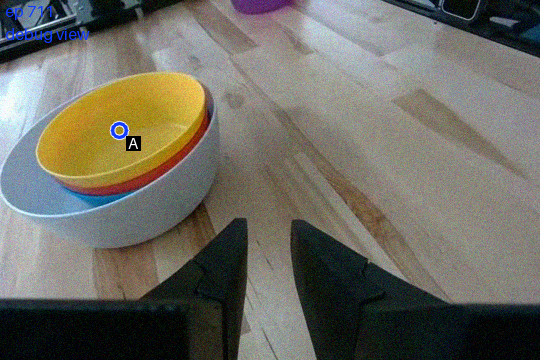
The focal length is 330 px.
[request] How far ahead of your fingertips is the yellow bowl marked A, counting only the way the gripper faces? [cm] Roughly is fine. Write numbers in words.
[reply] nineteen centimetres
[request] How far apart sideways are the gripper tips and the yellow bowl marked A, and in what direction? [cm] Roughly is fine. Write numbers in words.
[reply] twelve centimetres to the left
